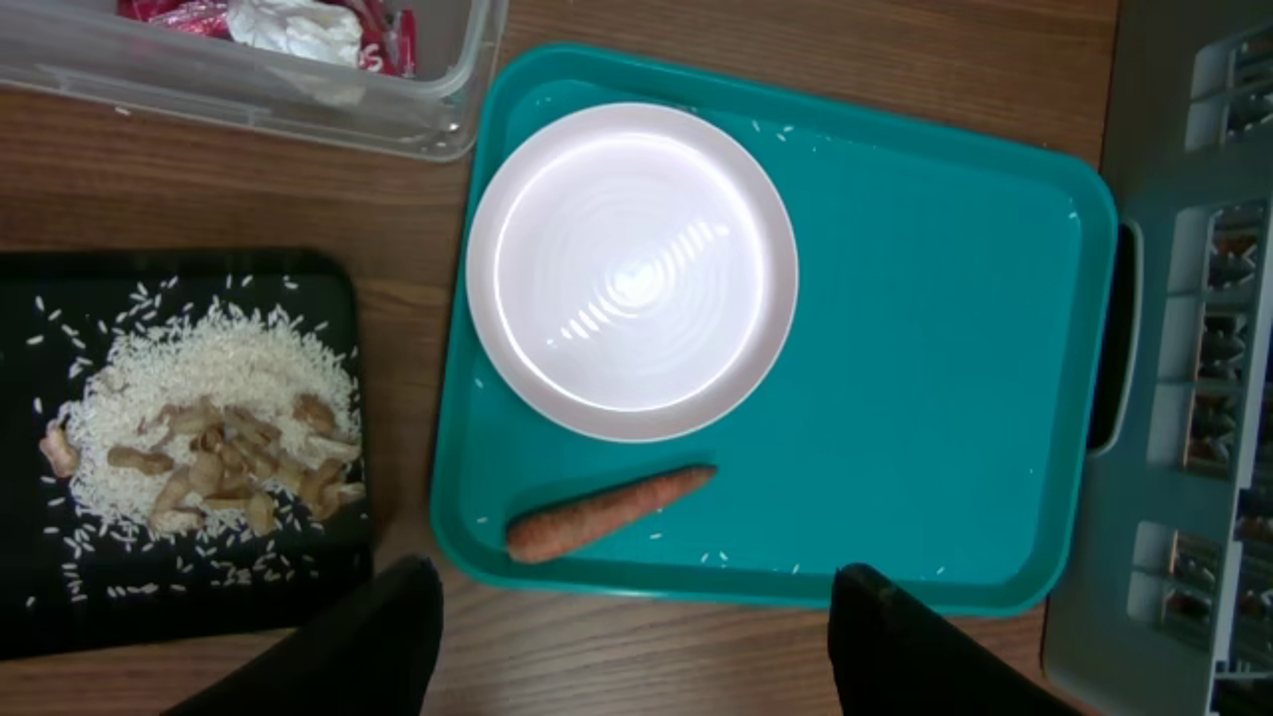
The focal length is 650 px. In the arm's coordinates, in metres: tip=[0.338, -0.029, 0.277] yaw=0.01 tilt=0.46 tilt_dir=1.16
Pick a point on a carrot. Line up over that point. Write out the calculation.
Carrot: pixel (559, 530)
Where the gripper would land: (538, 402)
Offset right in the picture: about 0.011 m
Offset up in the picture: about -0.071 m
Picture right, in the arm's axes = (cos(yaw), sin(yaw)) = (cos(0.01), sin(0.01)) = (1.000, 0.010)
Picture up, in the arm's axes = (-sin(yaw), cos(yaw)) = (-0.010, 1.000)
Move = offset right * picture right + offset up * picture up = 0.011 * (1.000, 0.010) + (-0.071) * (-0.010, 1.000) = (0.012, -0.071) m
Target = tip + move = (0.338, -0.029) + (0.012, -0.071) = (0.350, -0.100) m
Length of the move = sqrt(0.012^2 + (-0.071)^2) = 0.072 m
Lined up before moving (within 0.02 m)? 0.072 >= 0.02, so no
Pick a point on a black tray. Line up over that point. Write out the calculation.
Black tray: pixel (82, 281)
Where the gripper would land: (538, 402)
Offset right in the picture: about -0.227 m
Offset up in the picture: about 0.061 m
Picture right, in the arm's axes = (cos(yaw), sin(yaw)) = (cos(0.01), sin(0.01)) = (1.000, 0.010)
Picture up, in the arm's axes = (-sin(yaw), cos(yaw)) = (-0.010, 1.000)
Move = offset right * picture right + offset up * picture up = -0.227 * (1.000, 0.010) + 0.061 * (-0.010, 1.000) = (-0.228, 0.059) m
Target = tip + move = (0.338, -0.029) + (-0.228, 0.059) = (0.110, 0.030) m
Length of the move = sqrt((-0.228)^2 + 0.059^2) = 0.236 m
Lined up before moving (within 0.02 m)? 0.236 >= 0.02, so no
